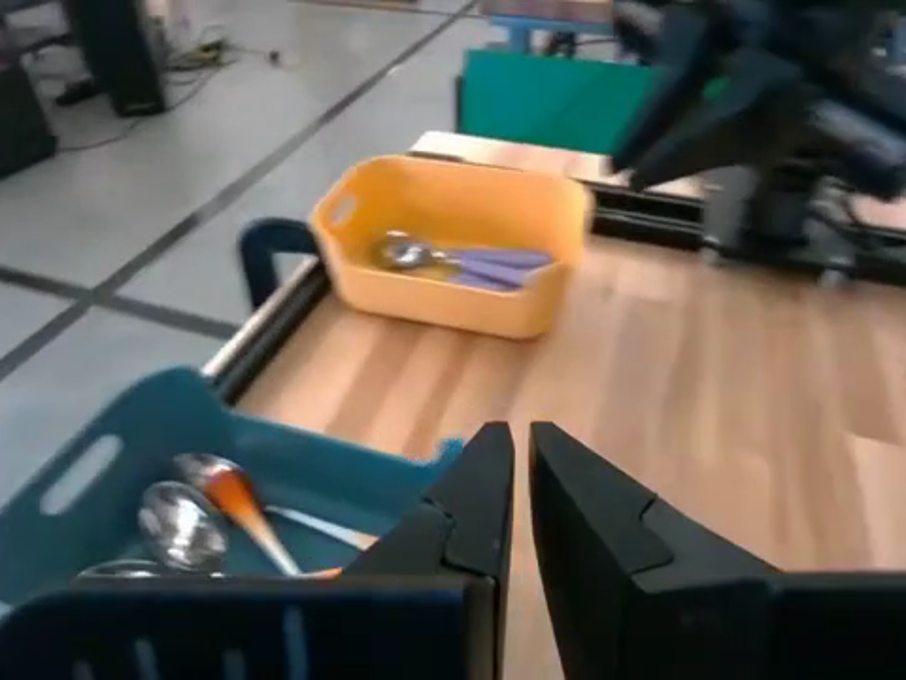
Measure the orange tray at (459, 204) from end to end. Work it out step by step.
Real size ≈ 20.5 cm
Opposite edges: (312, 216), (576, 264)
Apparent size = √((576 − 312)² + (264 − 216)²) = 268 px
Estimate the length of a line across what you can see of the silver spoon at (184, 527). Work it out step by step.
Real size ≈ 4.1 cm
Opposite edges: (140, 527), (219, 527)
Apparent size = 219 − 140 = 79 px
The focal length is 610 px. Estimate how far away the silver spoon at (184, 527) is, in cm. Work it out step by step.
Depth = focal length × real size ÷ apparent size = 610 × 4.1 ÷ 79 = 31.7 cm
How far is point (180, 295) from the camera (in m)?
1.91
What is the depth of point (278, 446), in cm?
35.1
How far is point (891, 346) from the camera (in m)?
0.48
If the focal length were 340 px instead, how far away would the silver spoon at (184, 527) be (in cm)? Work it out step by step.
Depth = focal length × real size ÷ apparent size = 340 × 4.1 ÷ 79 = 17.6 cm
